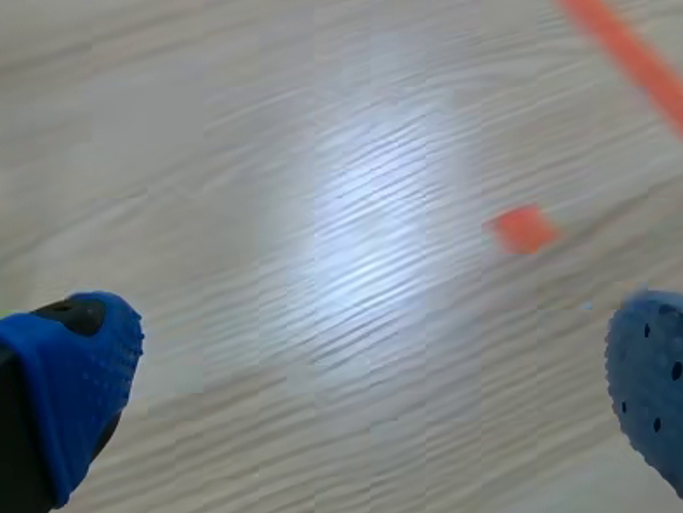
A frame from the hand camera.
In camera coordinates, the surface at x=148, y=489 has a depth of 22.3 cm.
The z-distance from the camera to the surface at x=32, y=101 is 30.5 cm.
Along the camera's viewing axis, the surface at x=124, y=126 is 29.9 cm out.
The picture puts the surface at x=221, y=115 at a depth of 30.3 cm.
